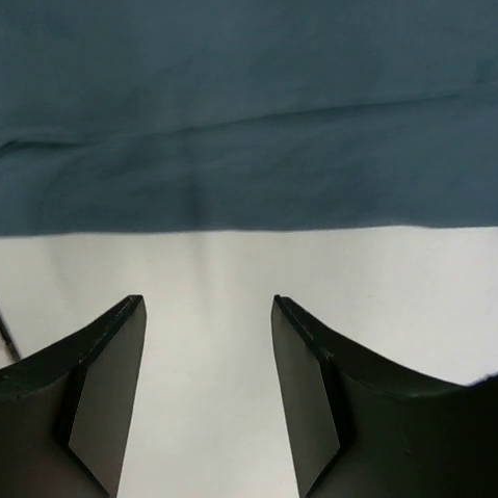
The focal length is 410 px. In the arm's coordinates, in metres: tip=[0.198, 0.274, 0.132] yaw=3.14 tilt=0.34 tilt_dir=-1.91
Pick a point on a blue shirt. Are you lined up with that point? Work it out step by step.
Blue shirt: at (189, 124)
Spot straight below the gripper: (186, 176)
Error right in the image ~ 0.004 m
Error up in the image ~ 0.033 m
Image right, in the arm's axes = (cos(yaw), sin(yaw)) = (cos(3.14), sin(3.14)) = (-1.000, 0.002)
Image up, in the arm's axes = (-sin(yaw), cos(yaw)) = (-0.002, -1.000)
Move = error right * image right + error up * image up = 0.004 * (-1.000, 0.002) + 0.033 * (-0.002, -1.000) = (-0.004, -0.033) m
Goal = tip + move = (0.198, 0.274) + (-0.004, -0.033) = (0.194, 0.241) m
Distance to move = sqrt((-0.004)**2 + (-0.033)**2) = 0.033 m
Lined up (within 0.02 m)? 0.033 >= 0.02, so no
